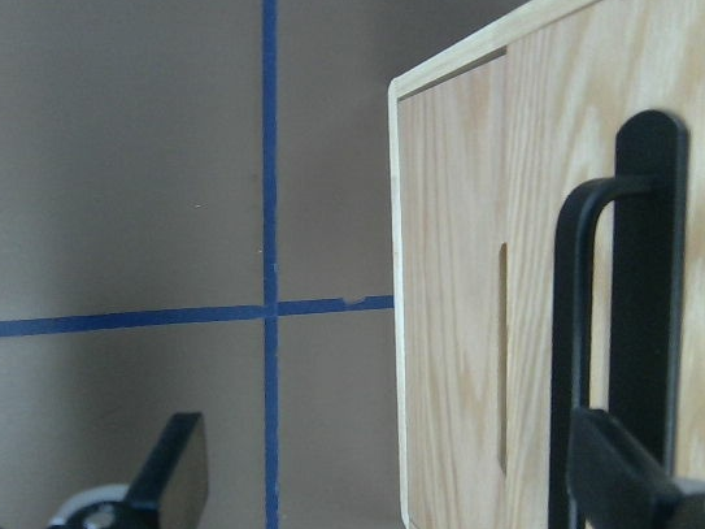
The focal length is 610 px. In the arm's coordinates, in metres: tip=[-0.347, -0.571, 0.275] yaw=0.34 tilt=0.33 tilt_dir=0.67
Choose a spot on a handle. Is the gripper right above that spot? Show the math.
Handle: at (648, 186)
Going straight down, the gripper lands at: (244, 300)
Offset right in the picture ≈ 0.101 m
Offset up in the picture ≈ 0.065 m
Picture right, in the arm's axes = (cos(yaw), sin(yaw)) = (cos(0.34), sin(0.34)) = (0.943, 0.333)
Picture up, in the arm's axes = (-sin(yaw), cos(yaw)) = (-0.333, 0.943)
Move = offset right × picture right + offset up × picture up = 0.101 × (0.943, 0.333) + 0.065 × (-0.333, 0.943) = (0.074, 0.095) m
Goal = tip + move = (-0.347, -0.571) + (0.074, 0.095) = (-0.273, -0.476) m
Length of the move = √(0.074² + 0.095²) = 0.120 m
Lined up (within 0.02 m)? 0.120 ≥ 0.02, so no
